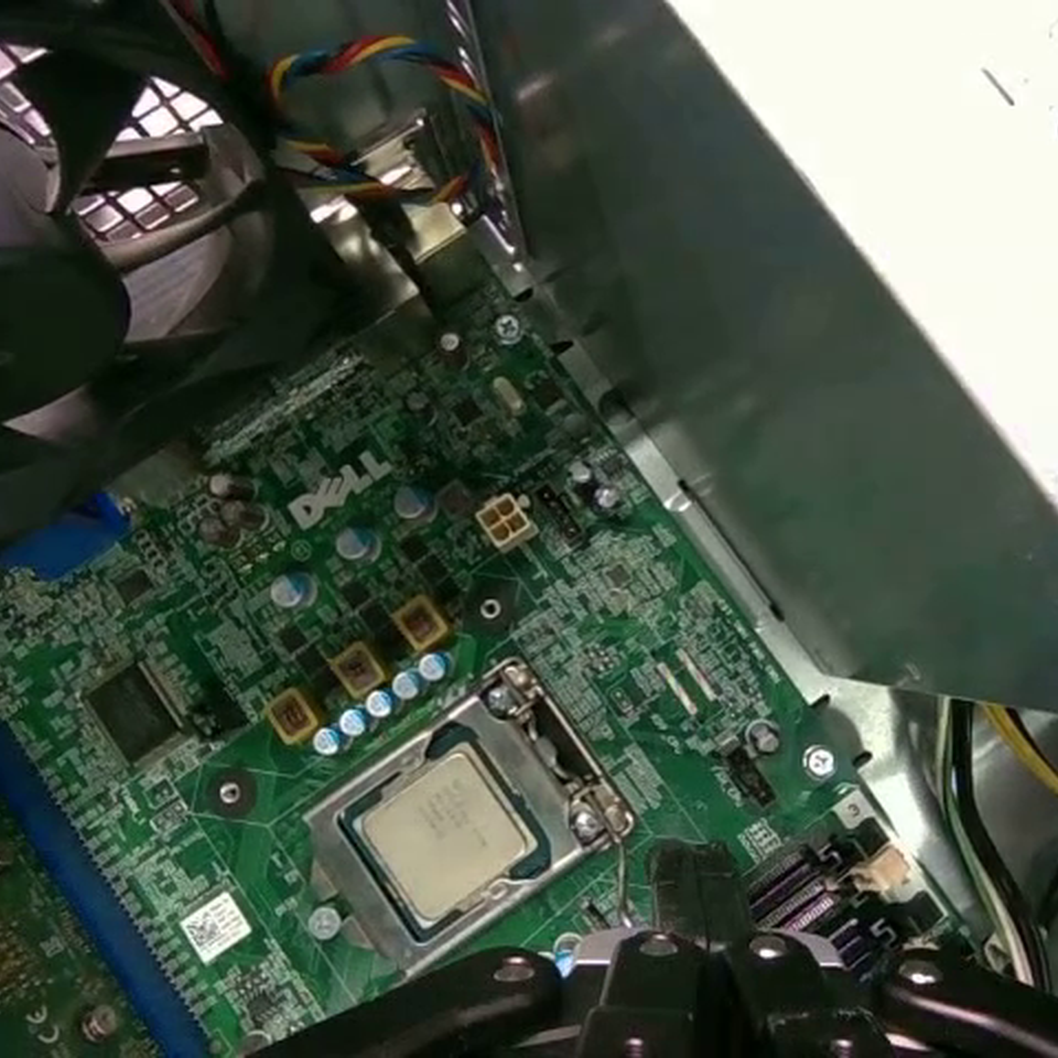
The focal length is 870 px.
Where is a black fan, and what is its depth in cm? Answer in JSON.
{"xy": [87, 351], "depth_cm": 13.0}
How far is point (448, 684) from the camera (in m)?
0.21
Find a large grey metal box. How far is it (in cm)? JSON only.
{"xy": [959, 287], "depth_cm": 7.9}
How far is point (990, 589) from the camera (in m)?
0.10
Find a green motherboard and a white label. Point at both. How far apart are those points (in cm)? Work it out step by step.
Green motherboard: pixel (419, 519), depth ~ 21.6 cm
White label: pixel (214, 926), depth ~ 20.3 cm
Offset across the image ~ 10.6 cm
Depth offset = 21.6 - 20.3 = 1.3 cm
Distance = sqrt(offset across the image**2 + depth offset**2) = sqrt(10.6**2 + 1.3**2) = 10.7 cm
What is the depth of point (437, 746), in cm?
20.6
